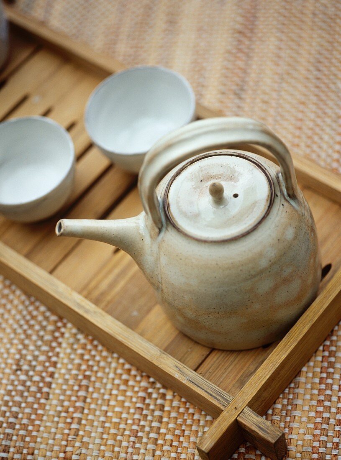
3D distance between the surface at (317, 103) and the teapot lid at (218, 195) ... 0.237 meters
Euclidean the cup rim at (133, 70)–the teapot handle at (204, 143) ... 0.271 meters
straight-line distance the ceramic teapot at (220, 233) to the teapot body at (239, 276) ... 0.028 meters
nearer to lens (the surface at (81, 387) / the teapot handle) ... The teapot handle
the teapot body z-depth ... 0.479 meters
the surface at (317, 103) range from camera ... 0.673 meters
